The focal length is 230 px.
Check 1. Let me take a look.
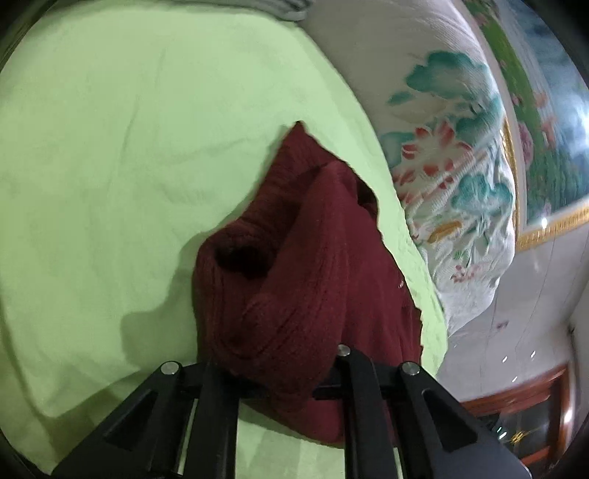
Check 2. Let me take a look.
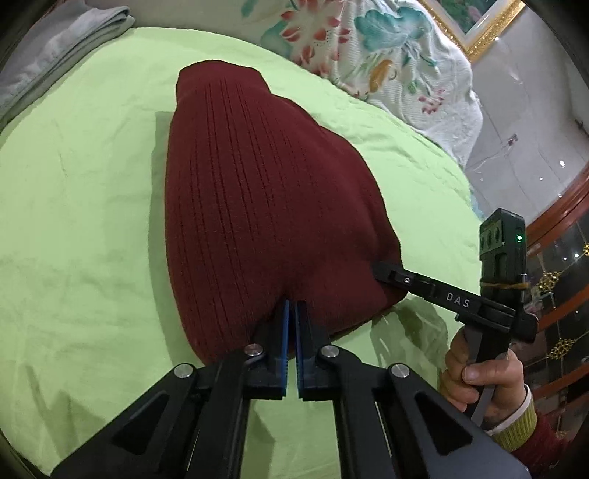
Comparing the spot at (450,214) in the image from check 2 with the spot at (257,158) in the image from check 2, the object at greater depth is the spot at (450,214) in the image from check 2.
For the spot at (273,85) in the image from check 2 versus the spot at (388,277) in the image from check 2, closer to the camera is the spot at (388,277) in the image from check 2.
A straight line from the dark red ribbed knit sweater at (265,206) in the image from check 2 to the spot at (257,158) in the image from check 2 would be 0.031m long.
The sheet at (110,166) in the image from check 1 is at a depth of 0.077m.
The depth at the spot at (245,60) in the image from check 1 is 0.174m.
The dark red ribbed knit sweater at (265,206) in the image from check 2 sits 0.116m from the camera.
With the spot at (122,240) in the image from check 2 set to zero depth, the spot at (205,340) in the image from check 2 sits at -0.030m.
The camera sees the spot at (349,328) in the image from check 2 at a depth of 0.186m.
